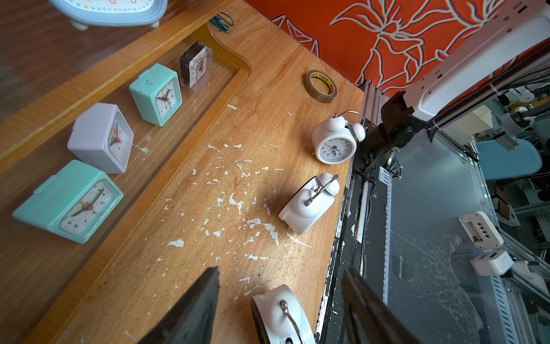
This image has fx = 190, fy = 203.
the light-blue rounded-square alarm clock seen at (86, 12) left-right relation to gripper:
Left.
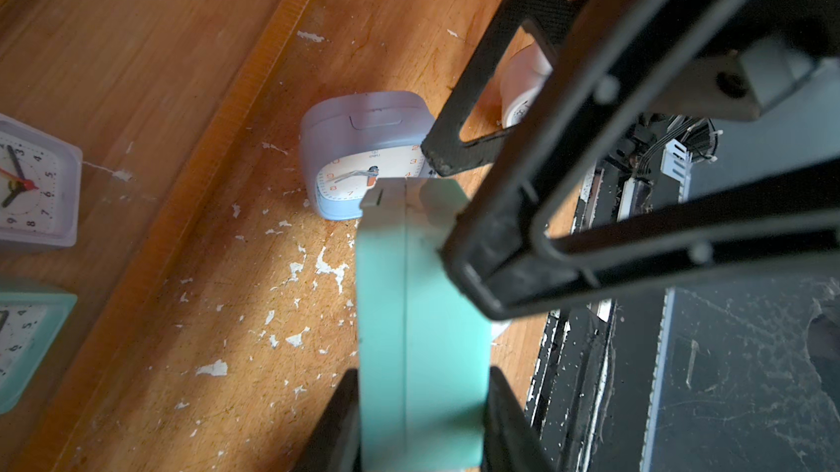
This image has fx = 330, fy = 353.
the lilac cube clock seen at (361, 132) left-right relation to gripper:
Left.
